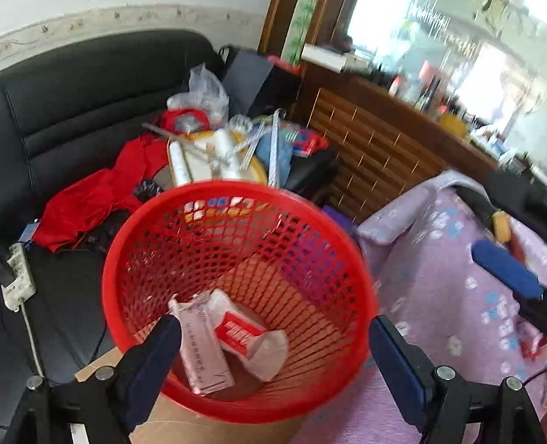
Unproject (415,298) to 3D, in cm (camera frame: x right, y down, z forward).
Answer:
(15.5, 8.1, 25.5)

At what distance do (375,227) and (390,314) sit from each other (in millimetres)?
389

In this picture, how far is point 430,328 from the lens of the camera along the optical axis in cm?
22.3

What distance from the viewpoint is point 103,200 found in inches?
25.48

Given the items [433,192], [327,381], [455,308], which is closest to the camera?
[327,381]

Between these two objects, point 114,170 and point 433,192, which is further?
point 114,170

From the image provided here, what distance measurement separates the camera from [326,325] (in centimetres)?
23.1

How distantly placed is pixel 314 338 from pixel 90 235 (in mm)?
608

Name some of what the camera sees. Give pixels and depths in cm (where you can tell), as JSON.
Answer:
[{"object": "white power strip", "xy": [20, 280]}, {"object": "red cloth", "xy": [99, 200], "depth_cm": 64.5}, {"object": "red mesh basket", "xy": [238, 261]}, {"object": "purple flowered tablecloth", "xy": [440, 261], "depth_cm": 30.9}, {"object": "black leather sofa", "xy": [55, 104]}, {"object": "flat white medicine box", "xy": [203, 349], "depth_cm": 26.5}]

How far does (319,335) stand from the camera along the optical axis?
23.6 centimetres

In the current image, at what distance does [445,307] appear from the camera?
25.0cm

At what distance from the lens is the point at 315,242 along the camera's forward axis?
254 mm

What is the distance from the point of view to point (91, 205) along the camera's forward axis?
24.63 inches

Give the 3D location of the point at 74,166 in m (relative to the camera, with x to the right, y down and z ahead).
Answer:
(-0.594, -0.182, 0.637)

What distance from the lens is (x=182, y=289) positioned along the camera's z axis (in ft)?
0.917

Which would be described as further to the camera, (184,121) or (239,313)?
(184,121)

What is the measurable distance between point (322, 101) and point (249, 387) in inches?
41.38

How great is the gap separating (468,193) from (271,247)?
47.1cm
